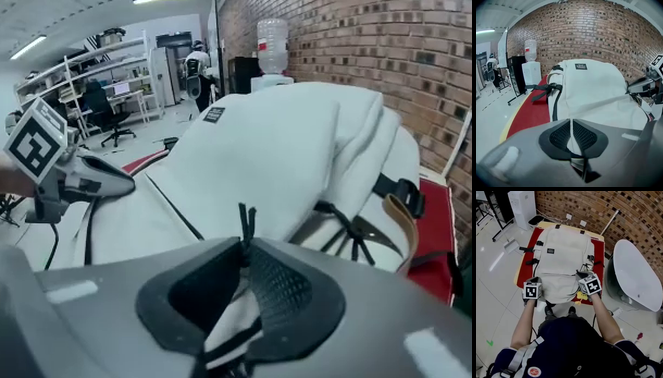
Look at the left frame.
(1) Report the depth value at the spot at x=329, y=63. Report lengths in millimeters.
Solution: 791
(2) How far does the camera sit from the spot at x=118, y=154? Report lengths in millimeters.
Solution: 2233
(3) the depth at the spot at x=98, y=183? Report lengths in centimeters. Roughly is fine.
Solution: 20
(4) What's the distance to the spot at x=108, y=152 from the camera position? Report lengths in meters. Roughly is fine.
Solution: 2.33
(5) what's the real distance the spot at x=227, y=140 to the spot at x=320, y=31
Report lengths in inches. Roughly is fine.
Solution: 50
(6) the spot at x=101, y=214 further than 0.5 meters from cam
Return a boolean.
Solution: False
